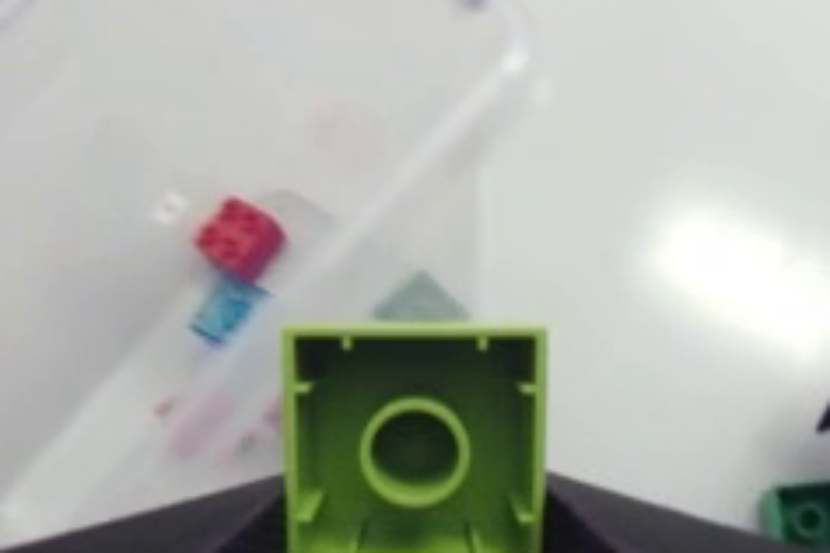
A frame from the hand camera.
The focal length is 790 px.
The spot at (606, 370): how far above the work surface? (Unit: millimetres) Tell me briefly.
Relative to the work surface, the height of the spot at (606, 370) is 0 millimetres.
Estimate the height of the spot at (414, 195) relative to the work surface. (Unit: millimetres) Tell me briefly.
Measured up from the work surface, the spot at (414, 195) is at 175 millimetres.
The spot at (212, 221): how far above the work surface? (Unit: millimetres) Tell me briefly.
Measured up from the work surface, the spot at (212, 221) is at 26 millimetres.
